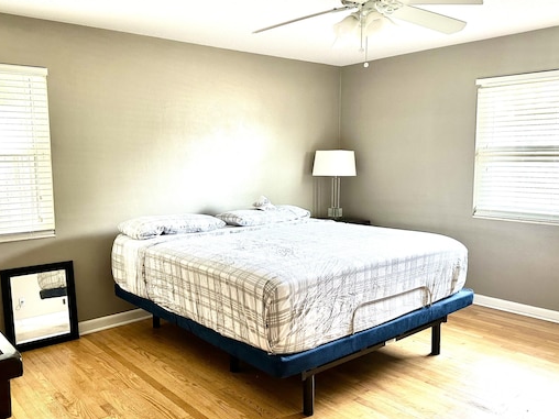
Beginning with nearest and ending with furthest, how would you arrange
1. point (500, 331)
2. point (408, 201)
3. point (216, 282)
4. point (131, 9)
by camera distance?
point (216, 282) → point (131, 9) → point (500, 331) → point (408, 201)

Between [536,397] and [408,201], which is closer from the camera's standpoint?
[536,397]

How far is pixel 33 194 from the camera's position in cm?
329

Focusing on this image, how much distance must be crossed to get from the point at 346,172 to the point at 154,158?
2.04 m

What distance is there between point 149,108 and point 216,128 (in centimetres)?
69

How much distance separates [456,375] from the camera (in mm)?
2930

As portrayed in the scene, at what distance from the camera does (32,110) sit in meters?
3.23

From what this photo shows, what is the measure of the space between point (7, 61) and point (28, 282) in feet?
5.17

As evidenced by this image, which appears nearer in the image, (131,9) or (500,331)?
(131,9)

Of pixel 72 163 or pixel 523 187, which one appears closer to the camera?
pixel 72 163

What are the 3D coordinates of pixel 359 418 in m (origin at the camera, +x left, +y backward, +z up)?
(-0.41, -2.43, -1.09)

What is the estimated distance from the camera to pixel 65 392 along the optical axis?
8.64 ft

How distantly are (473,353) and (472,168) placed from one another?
5.82ft

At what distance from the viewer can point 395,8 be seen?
2.53 metres

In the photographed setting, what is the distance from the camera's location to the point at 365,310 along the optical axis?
2615mm

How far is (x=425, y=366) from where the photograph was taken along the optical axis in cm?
306

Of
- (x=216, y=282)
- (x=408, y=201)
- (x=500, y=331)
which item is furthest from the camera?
(x=408, y=201)

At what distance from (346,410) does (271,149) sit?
2.87 m

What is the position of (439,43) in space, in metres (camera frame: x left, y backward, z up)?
(-1.46, -4.28, 1.52)

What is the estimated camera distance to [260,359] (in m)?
2.31

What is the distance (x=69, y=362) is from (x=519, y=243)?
3695 millimetres

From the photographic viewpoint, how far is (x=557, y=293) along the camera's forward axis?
389 cm

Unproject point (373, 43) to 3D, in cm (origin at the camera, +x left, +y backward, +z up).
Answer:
(-86, -424, 152)
